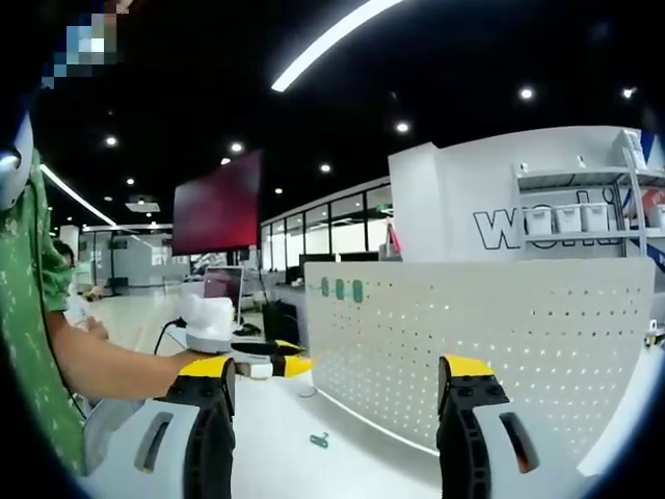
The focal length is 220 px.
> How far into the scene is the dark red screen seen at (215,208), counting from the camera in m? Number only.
0.74
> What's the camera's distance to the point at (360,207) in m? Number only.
4.32
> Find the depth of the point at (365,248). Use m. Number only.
4.22
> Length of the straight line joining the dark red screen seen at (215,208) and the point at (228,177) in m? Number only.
0.13
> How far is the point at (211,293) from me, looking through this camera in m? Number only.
0.90
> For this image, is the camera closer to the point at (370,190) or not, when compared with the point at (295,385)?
No.
